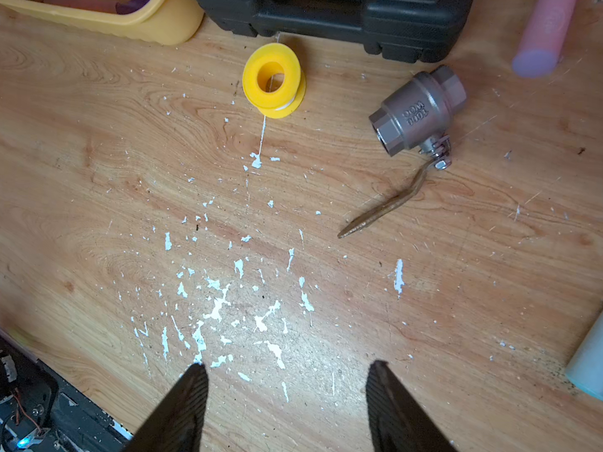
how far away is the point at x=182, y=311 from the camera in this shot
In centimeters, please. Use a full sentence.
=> The point at x=182, y=311 sits 32.0 cm from the camera.
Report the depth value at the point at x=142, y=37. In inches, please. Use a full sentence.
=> The estimated depth of the point at x=142, y=37 from the camera is 11.9 in.
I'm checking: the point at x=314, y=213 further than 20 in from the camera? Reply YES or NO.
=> NO
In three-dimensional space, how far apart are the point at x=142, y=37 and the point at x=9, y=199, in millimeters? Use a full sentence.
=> The Euclidean distance from the point at x=142, y=37 to the point at x=9, y=199 measures 324 mm.
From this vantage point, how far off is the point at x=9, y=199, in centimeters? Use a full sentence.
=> The camera is separated from the point at x=9, y=199 by 40.0 cm.
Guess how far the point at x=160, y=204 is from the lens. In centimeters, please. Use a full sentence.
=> The point at x=160, y=204 lies at roughly 32.6 cm from the camera.
